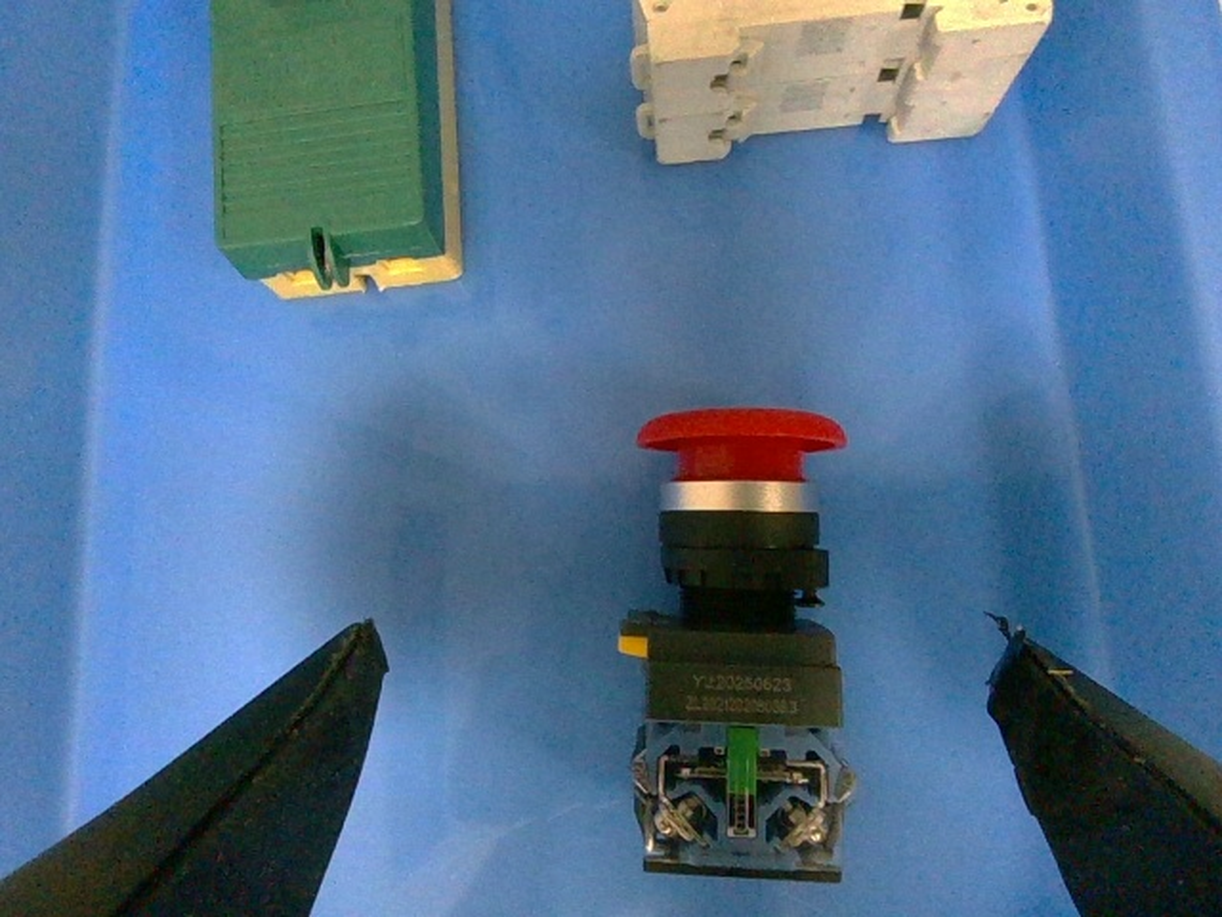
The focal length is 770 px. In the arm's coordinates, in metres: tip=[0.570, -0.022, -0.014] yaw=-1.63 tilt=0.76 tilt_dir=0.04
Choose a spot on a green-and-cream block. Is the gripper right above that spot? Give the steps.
Green-and-cream block: pixel (335, 142)
Going straight down, the gripper lands at: (674, 634)
Offset right in the image ~ -0.068 m
Offset up in the image ~ 0.095 m
Image right, in the arm's axes = (cos(yaw), sin(yaw)) = (cos(-1.63), sin(-1.63)) = (-0.059, -0.998)
Image up, in the arm's axes = (-sin(yaw), cos(yaw)) = (0.998, -0.059)
Move = offset right * image right + offset up * image up = -0.068 * (-0.059, -0.998) + 0.095 * (0.998, -0.059) = (0.099, 0.062) m
Target = tip + move = (0.570, -0.022) + (0.099, 0.062) = (0.669, 0.040) m
Distance to move = sqrt(0.099**2 + 0.062**2) = 0.117 m
Lined up (within 0.02 m)? 0.117 >= 0.02, so no
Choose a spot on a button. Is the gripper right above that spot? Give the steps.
Button: pixel (734, 667)
Going straight down, the gripper lands at: (674, 634)
Offset right in the image ~ 0.010 m
Offset up in the image ~ -0.005 m
Image right, in the arm's axes = (cos(yaw), sin(yaw)) = (cos(-1.63), sin(-1.63)) = (-0.059, -0.998)
Image up, in the arm's axes = (-sin(yaw), cos(yaw)) = (0.998, -0.059)
Move = offset right * image right + offset up * image up = 0.010 * (-0.059, -0.998) + (-0.005) * (0.998, -0.059) = (-0.006, -0.010) m
Target = tip + move = (0.570, -0.022) + (-0.006, -0.010) = (0.564, -0.032) m
Distance to move = sqrt((-0.006)**2 + (-0.010)**2) = 0.012 m
Lined up (within 0.02 m)? 0.012 < 0.02, so yes
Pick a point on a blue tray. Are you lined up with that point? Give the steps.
Blue tray: pixel (155, 480)
Going straight down, the gripper lands at: (674, 634)
Offset right in the image ~ -0.119 m
Offset up in the image ~ 0.033 m
Image right, in the arm's axes = (cos(yaw), sin(yaw)) = (cos(-1.63), sin(-1.63)) = (-0.059, -0.998)
Image up, in the arm's axes = (-sin(yaw), cos(yaw)) = (0.998, -0.059)
Move = offset right * image right + offset up * image up = -0.119 * (-0.059, -0.998) + 0.033 * (0.998, -0.059) = (0.040, 0.117) m
Target = tip + move = (0.570, -0.022) + (0.040, 0.117) = (0.610, 0.095) m
Distance to move = sqrt(0.040**2 + 0.117**2) = 0.124 m
Lined up (within 0.02 m)? 0.124 >= 0.02, so no
